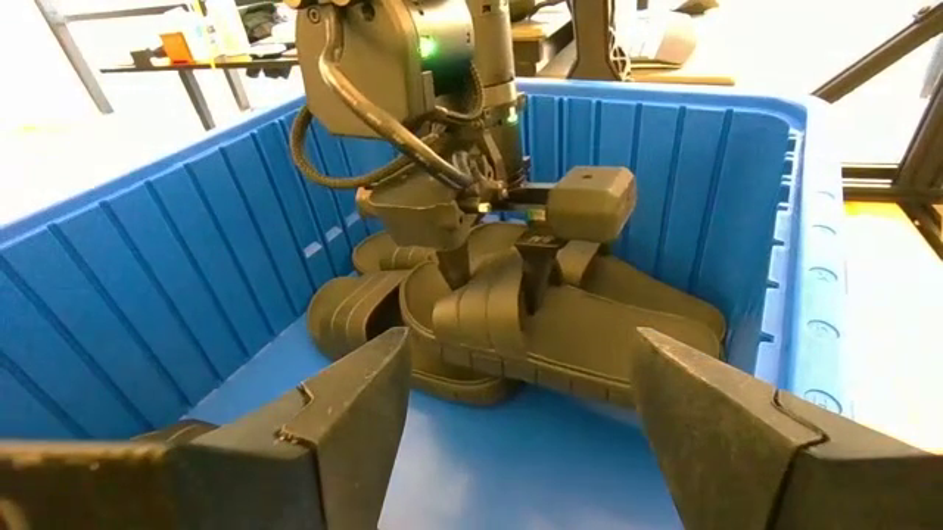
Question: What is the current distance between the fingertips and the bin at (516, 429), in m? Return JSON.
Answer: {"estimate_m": 0.260}

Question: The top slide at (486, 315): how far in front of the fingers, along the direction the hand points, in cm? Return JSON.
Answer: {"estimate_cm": 16.9}

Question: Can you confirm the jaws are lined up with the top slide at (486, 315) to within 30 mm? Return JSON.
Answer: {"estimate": false}

